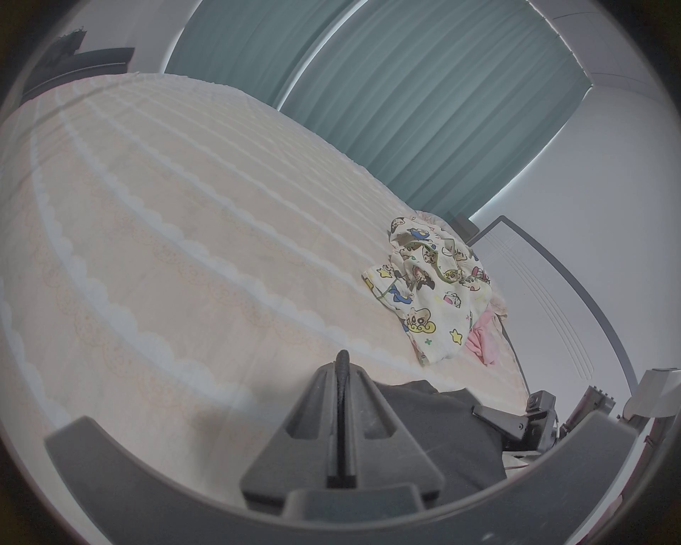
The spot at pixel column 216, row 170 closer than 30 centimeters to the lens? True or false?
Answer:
True
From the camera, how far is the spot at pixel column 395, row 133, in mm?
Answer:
1112 millimeters
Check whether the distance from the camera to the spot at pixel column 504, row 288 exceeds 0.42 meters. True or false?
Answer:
True
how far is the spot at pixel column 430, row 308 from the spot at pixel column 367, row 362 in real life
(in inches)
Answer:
4.9 inches
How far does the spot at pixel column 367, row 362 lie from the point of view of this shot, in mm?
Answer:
165 millimeters
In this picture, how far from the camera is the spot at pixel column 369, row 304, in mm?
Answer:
220 millimeters
